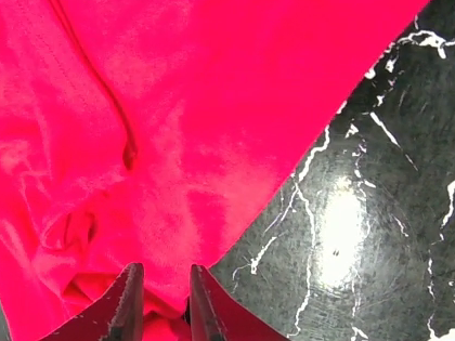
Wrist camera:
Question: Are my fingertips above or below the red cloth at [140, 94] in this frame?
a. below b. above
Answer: a. below

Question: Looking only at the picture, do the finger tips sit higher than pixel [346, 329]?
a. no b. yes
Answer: b. yes

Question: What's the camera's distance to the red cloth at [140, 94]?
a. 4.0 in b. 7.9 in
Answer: b. 7.9 in

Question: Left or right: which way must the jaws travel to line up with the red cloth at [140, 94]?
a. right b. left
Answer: b. left

